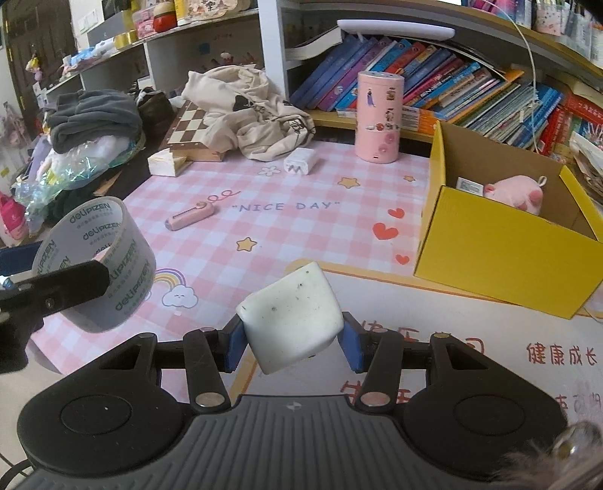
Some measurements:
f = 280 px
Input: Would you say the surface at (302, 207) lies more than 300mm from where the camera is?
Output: yes
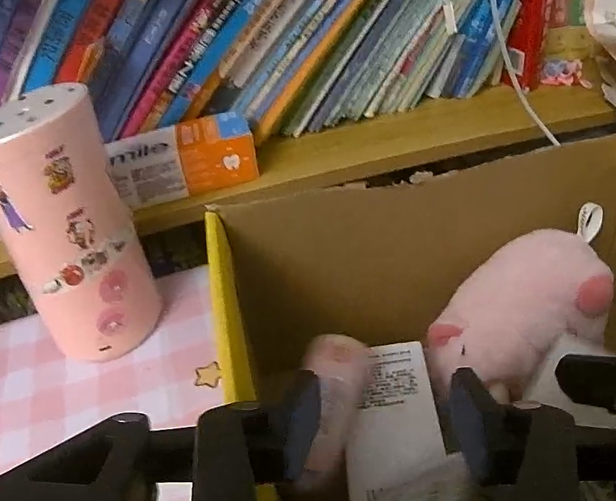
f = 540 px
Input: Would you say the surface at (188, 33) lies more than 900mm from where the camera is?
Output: no
